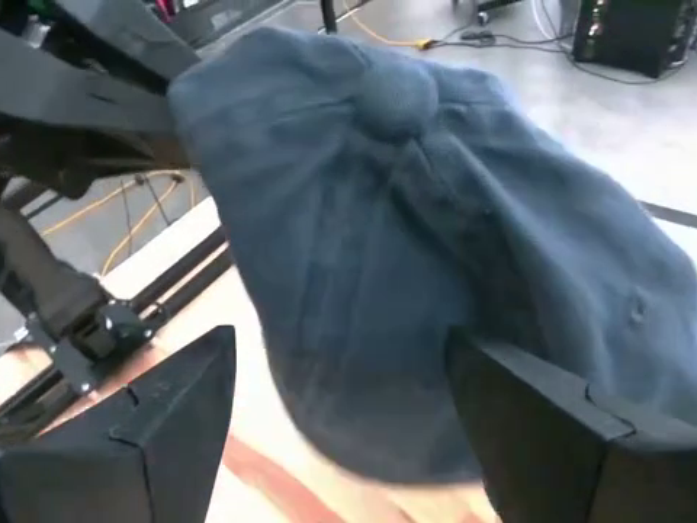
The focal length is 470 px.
Q: How far does the hand have to reach forward to get level with the blue cloth located at x=421, y=223?
A: approximately 0.015 m
Q: Please state the horizontal and vertical adjustment that aligns the gripper's axis with the blue cloth located at x=421, y=223.
A: 0.018 m right; 0.024 m up
